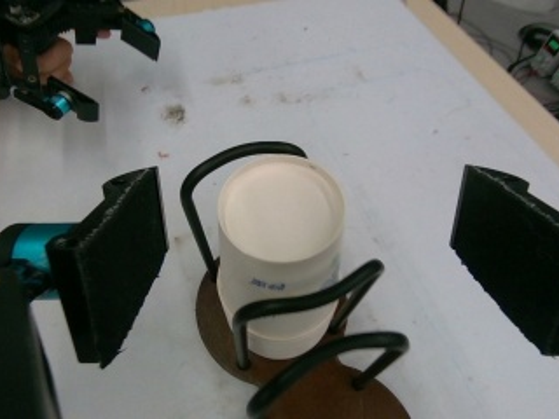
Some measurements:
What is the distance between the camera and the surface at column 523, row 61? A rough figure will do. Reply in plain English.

Looks like 166 cm.

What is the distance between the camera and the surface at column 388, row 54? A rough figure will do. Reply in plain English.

Looks like 45 cm.

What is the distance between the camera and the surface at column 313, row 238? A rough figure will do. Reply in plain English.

Looks like 16 cm.

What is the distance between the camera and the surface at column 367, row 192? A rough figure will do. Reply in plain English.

Looks like 33 cm.

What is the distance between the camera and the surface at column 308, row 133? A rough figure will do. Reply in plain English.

Looks like 37 cm.

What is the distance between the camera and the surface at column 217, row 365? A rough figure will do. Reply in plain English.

Looks like 25 cm.

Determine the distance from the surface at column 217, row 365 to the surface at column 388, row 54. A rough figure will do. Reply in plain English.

Close to 39 cm.

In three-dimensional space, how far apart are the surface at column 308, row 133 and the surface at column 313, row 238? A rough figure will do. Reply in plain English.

Estimated: 23 cm.

